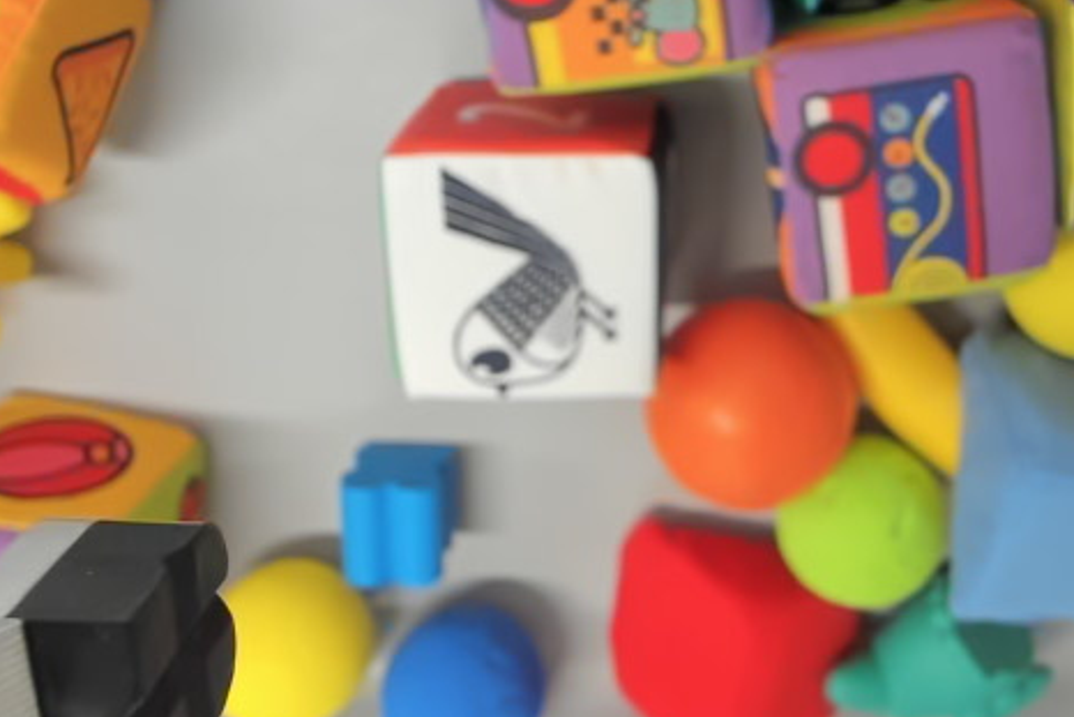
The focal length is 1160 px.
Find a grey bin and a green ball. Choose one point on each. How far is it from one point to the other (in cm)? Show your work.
Grey bin: at (298, 42), depth ≈ 39.7 cm
Green ball: at (865, 519), depth ≈ 39.9 cm
Difference across the image ≈ 25.2 cm
Depth difference = 39.9 - 39.7 = 0.2 cm
Total distance = sqrt(difference across the image^2 + depth difference^2) = sqrt(25.2^2 + 0.2^2) = 25.2 cm
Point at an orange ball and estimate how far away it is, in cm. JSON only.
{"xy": [750, 402], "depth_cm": 37.2}
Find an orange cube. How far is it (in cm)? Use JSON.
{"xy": [33, 19], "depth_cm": 32.6}
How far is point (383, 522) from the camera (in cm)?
42.1
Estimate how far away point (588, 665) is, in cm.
48.0
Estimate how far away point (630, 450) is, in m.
0.447
